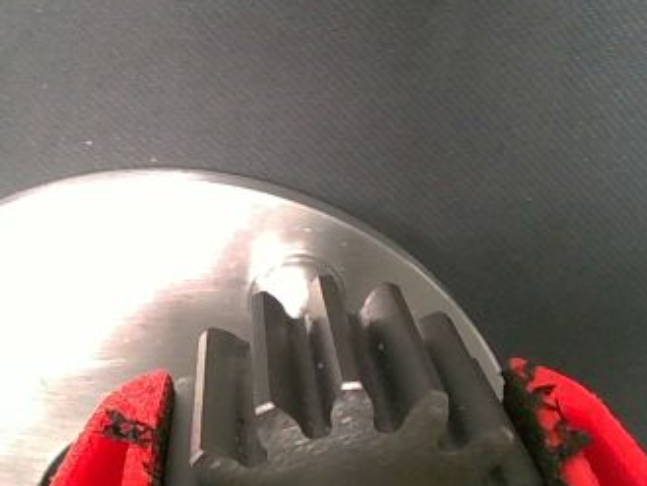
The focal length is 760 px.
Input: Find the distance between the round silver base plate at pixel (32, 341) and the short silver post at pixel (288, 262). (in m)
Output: 0.047 meters
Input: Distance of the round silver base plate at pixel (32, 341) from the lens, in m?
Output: 0.132 meters
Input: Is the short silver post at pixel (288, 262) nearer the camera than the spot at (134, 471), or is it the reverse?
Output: the spot at (134, 471)
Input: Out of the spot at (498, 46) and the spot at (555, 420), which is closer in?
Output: the spot at (555, 420)
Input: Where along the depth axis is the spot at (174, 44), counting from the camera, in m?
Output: 0.124 meters
